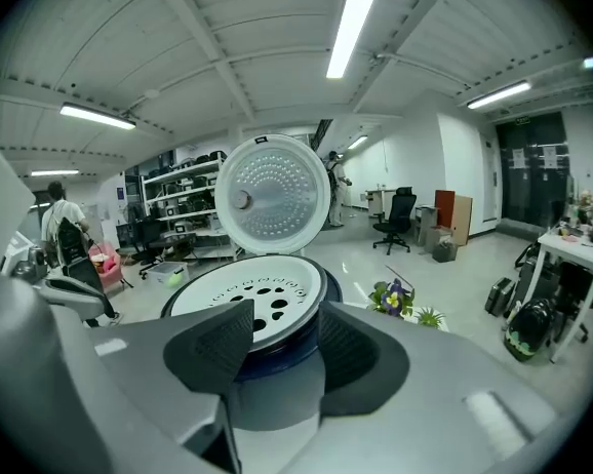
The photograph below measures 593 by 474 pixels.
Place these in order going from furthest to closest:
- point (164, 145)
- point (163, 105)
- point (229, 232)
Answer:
point (164, 145) > point (163, 105) > point (229, 232)

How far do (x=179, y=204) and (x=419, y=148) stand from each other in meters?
5.011

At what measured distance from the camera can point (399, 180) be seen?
3.212m

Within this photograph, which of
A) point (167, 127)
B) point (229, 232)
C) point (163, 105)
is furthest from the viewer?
point (167, 127)

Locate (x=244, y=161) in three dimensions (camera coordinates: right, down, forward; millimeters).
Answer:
(-118, -172, 320)

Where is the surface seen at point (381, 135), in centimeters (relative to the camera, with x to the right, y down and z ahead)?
(232.4, -268.2, 344.4)

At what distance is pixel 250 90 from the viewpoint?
6.010 feet

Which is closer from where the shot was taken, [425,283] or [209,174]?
[425,283]

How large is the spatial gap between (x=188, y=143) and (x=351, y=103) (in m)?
3.652

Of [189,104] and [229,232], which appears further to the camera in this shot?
[189,104]

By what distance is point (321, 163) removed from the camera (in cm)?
28.5

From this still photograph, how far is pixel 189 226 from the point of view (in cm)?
285.1

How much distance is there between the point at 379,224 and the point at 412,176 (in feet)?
4.620

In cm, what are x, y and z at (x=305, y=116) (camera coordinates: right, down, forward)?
(19.7, -236.4, 256.6)

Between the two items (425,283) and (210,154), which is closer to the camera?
(425,283)

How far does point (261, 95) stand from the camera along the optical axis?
202.0cm

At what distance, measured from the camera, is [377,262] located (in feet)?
7.299

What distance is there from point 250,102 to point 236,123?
584 mm

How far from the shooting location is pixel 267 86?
1.796 metres

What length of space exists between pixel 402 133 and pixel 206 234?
461.0 cm

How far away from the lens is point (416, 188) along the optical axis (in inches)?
108.08

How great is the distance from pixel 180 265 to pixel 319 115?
12.195 feet

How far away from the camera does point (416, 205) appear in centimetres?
268.1
